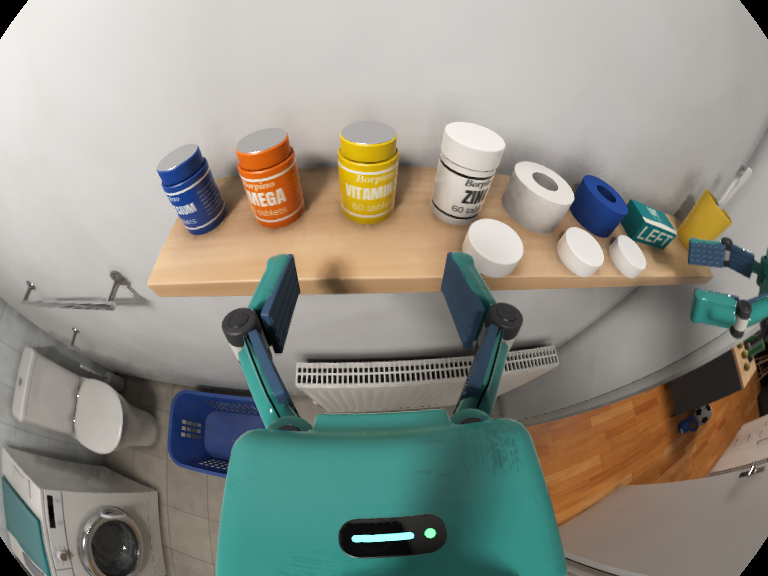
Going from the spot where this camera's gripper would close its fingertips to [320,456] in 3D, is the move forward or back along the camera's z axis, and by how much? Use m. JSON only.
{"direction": "back", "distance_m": 0.089}

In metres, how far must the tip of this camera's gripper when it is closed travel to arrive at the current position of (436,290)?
0.086

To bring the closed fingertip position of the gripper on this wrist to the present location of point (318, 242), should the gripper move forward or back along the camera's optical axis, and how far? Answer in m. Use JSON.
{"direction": "forward", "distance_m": 0.068}

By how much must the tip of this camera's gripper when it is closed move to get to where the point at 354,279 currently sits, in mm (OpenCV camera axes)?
(-14, -2, 53)

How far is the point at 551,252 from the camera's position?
0.703ft

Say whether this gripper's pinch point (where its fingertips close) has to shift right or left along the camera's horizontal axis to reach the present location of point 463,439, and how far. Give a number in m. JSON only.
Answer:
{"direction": "right", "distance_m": 0.023}

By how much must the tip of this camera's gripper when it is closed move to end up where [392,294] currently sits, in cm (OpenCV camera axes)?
(2.1, 1.5, 35.1)

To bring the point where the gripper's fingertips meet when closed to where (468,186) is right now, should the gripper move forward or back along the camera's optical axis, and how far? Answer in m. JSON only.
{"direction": "forward", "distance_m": 0.049}

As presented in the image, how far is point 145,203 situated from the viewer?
0.836 ft

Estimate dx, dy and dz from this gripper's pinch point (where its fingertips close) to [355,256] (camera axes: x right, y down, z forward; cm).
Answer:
(-1.4, -1.9, 6.2)

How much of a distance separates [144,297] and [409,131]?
0.614m

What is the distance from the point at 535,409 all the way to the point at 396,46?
1316 mm

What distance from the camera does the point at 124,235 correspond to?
0.955ft

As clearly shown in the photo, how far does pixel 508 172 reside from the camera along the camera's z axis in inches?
10.68

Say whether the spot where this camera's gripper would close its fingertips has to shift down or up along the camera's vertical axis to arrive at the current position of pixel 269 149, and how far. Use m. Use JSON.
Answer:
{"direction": "up", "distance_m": 0.087}

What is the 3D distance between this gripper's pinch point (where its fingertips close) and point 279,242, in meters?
0.105

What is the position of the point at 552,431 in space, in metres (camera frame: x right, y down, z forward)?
(0.987, 0.841, 1.254)

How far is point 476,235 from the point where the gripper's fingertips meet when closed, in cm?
10.0

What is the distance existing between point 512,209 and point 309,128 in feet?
0.664

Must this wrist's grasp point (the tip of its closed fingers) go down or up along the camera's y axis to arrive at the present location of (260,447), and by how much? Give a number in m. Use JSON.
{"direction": "down", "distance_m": 0.037}
